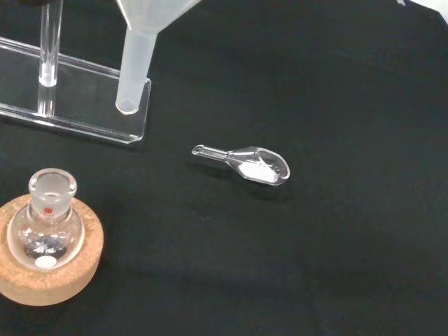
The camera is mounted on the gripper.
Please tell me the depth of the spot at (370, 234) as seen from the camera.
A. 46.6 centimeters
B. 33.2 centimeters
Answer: A. 46.6 centimeters
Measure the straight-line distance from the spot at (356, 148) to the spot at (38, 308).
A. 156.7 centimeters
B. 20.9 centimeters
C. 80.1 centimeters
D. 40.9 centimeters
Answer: D. 40.9 centimeters
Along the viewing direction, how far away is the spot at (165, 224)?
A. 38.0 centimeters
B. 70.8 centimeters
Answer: A. 38.0 centimeters
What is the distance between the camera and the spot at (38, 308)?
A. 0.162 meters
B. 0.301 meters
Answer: B. 0.301 meters
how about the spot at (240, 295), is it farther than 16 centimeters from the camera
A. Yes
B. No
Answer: A. Yes
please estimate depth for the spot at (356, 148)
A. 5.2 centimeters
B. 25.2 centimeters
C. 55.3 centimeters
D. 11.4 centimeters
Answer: C. 55.3 centimeters
